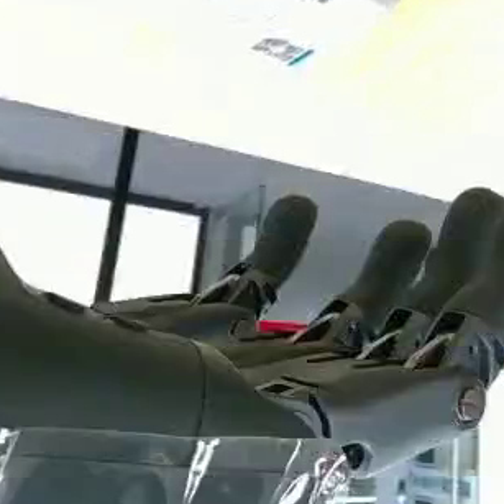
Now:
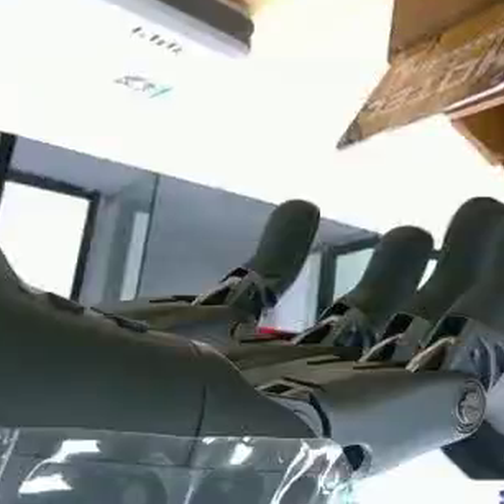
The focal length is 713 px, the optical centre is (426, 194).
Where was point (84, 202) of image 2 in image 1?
[195, 220]
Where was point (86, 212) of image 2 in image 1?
[197, 230]
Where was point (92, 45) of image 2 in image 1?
[235, 3]
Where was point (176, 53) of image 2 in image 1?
[324, 4]
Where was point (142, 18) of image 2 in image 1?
out of view
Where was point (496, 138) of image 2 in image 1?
out of view
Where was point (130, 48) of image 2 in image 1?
[275, 3]
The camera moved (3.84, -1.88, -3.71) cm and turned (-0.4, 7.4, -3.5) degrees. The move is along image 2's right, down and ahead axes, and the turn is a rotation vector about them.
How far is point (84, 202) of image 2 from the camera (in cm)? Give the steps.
In image 1: (195, 220)
Lens distortion: small
With the camera's turn undone = (195, 220) rotated by (0.4, -7.4, 3.5) degrees = (87, 198)
Shift in y = 198 - 202 = -4 px, too small to triangulate
Depth by eye ≈ 327.9 cm
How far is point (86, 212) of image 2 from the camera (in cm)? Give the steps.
In image 1: (197, 230)
Lens distortion: small
With the camera's turn undone = (197, 230) rotated by (0.4, -7.4, 3.5) degrees = (89, 209)
Shift in x = 89 - 86 = 3 px, too small to triangulate
Depth by eye ≈ 326.7 cm
